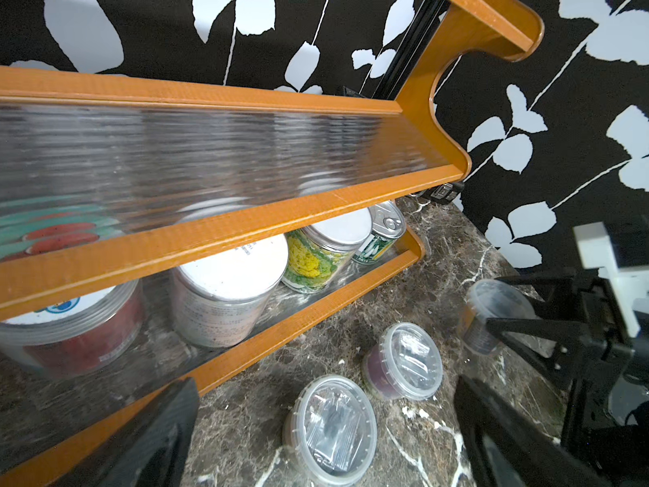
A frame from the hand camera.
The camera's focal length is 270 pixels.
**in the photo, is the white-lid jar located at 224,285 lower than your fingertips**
no

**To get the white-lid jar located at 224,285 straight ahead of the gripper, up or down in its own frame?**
down

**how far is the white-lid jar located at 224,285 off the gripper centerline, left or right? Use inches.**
2.7 in left

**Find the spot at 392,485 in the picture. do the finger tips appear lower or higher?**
higher

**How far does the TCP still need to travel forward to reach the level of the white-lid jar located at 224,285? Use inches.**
3.4 in

